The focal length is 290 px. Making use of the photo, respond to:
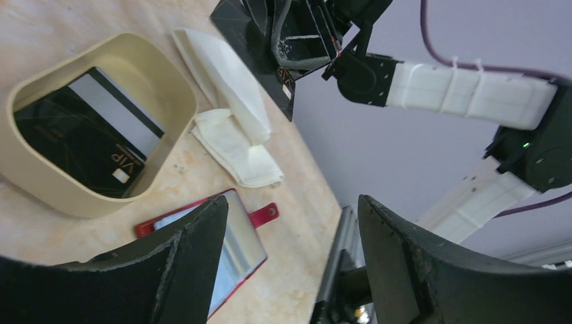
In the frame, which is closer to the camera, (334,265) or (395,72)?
(395,72)

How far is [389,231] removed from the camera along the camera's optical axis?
0.096 meters

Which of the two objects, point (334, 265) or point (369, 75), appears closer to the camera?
point (369, 75)

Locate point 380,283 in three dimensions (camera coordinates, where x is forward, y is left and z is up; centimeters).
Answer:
(10.6, -3.3, -4.4)

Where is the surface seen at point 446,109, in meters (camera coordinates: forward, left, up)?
(0.326, -0.176, 0.060)

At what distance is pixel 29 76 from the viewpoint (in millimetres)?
224

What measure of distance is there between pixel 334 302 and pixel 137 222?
0.354 meters

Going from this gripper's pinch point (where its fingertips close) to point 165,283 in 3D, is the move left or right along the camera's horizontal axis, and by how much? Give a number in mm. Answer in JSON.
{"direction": "left", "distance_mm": 33}

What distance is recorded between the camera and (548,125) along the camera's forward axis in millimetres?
293

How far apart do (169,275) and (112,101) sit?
0.252 metres

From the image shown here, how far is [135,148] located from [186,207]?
7.8 cm

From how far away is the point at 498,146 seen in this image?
0.363 meters

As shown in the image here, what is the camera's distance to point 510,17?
61.9 centimetres

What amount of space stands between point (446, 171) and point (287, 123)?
1.391 feet

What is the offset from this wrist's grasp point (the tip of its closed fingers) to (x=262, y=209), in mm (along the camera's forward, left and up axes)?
(246, 38, -45)

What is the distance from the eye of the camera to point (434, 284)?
0.217 ft

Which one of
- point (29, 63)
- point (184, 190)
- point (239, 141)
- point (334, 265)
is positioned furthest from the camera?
point (334, 265)

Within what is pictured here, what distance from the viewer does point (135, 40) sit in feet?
0.949

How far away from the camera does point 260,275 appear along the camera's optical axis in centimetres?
36.1

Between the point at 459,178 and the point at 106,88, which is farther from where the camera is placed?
the point at 459,178

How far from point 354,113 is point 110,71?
58.9 cm

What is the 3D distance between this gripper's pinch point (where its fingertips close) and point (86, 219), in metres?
0.167

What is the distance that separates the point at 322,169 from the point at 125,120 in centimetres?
61.0

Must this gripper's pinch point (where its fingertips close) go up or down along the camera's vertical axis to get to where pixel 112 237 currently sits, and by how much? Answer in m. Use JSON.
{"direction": "down", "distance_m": 0.039}

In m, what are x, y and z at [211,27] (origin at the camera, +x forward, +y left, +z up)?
(0.562, 0.154, 0.261)

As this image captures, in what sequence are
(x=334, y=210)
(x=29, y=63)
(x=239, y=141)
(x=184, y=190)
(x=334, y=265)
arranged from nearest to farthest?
(x=29, y=63) → (x=184, y=190) → (x=239, y=141) → (x=334, y=265) → (x=334, y=210)

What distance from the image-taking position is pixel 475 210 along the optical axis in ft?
1.303
